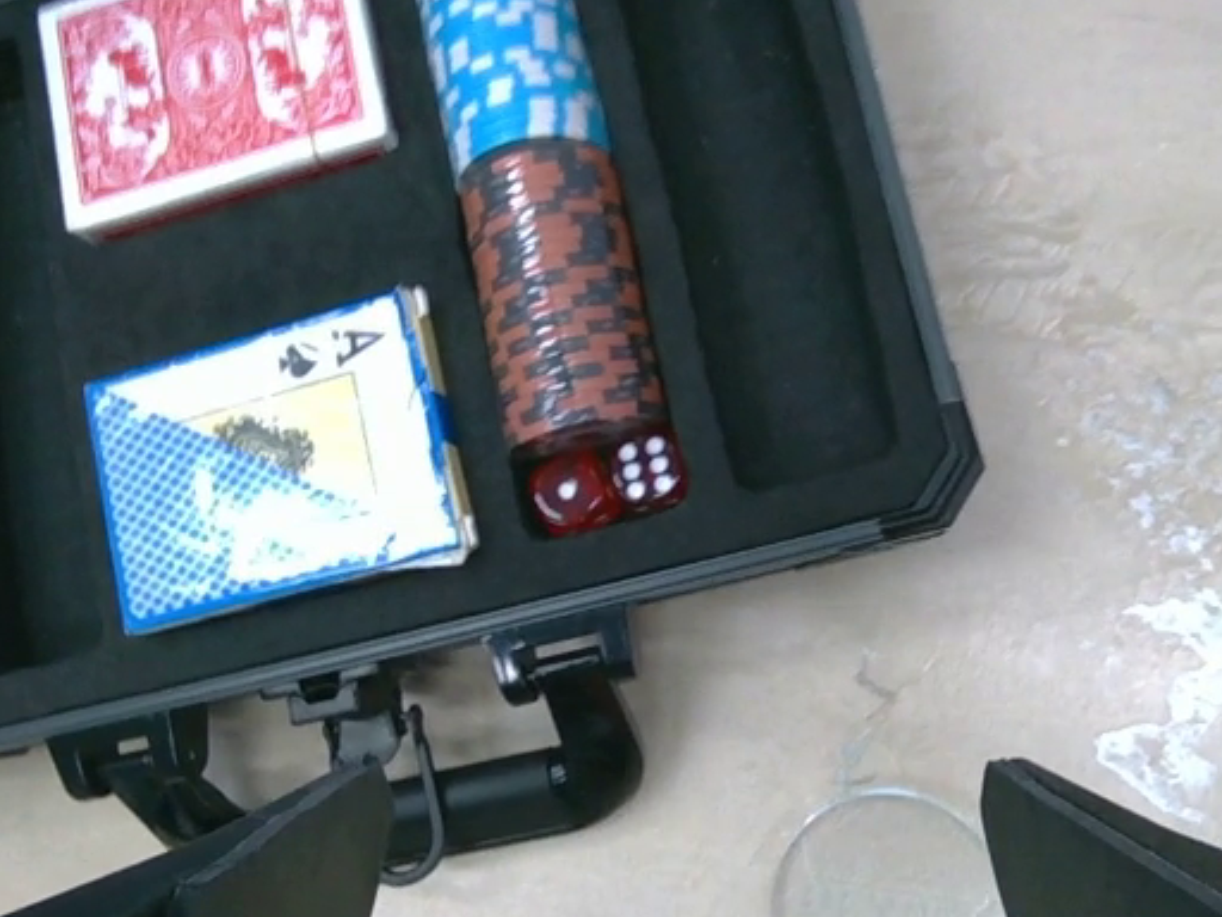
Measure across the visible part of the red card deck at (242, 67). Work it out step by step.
Real size: about 9.0 cm
Opposite edges: (54, 126), (369, 28)
Size in pixels = sqrt((369 - 54)^2 + (126 - 28)^2) = 330 px
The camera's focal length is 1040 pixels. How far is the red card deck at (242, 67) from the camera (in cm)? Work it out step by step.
Distance = focal length * real size / size in pixels = 1040 * 9.0 / 330 = 28.4 cm
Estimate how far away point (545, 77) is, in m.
0.244
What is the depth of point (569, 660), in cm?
25.4
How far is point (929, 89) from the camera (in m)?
0.300
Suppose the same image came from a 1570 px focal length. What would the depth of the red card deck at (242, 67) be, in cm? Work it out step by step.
Distance = focal length * real size / size in pixels = 1570 * 9.0 / 330 = 42.8 cm
